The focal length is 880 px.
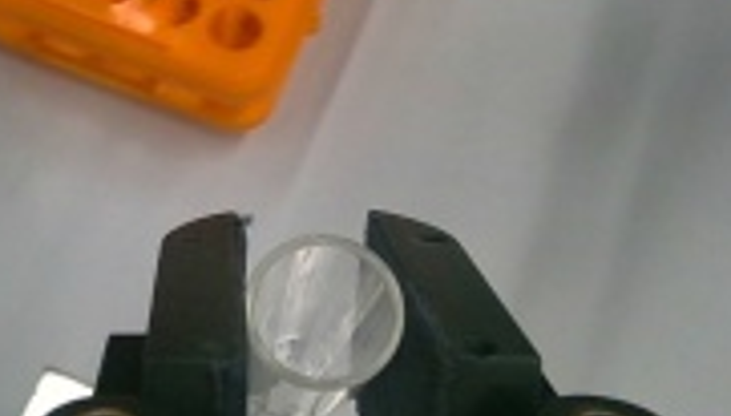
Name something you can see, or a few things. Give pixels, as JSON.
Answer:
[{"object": "clear uncapped tube", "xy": [296, 353]}]

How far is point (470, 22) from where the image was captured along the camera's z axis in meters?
0.362

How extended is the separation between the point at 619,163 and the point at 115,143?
0.620 ft

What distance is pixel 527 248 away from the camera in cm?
32.8

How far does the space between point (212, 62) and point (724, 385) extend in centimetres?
20.7

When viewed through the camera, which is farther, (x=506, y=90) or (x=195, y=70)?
(x=506, y=90)

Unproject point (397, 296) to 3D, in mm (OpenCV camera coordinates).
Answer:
(3, 9, 91)

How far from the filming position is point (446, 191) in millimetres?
330

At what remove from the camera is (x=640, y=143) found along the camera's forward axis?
355 mm

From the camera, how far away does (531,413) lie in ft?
0.257

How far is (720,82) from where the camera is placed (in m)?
0.373

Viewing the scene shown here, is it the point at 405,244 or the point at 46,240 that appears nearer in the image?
the point at 405,244

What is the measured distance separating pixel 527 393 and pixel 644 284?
0.872 ft

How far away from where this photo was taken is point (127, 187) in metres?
0.306

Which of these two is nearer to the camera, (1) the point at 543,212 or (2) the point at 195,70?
(2) the point at 195,70

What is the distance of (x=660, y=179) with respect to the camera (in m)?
0.350

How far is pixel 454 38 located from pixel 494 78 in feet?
0.075

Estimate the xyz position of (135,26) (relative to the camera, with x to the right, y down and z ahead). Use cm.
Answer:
(-7.5, -5.9, 27.7)
